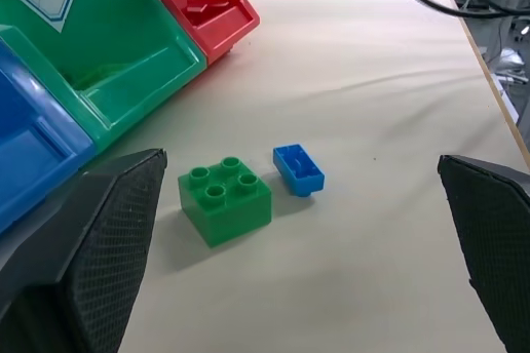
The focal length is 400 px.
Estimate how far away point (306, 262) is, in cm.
16.7
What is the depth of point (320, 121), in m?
0.270
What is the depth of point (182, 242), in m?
0.177
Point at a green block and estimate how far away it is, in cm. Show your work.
Pixel: (224, 197)
Edges: (187, 214), (263, 183)
Size in the image = √((263 − 187)² + (214 − 183)²) = 82 px
True size ≈ 3.8 cm
Depth = focal length × true size / size in the image = 400 × 3.8 / 82 = 18.5 cm
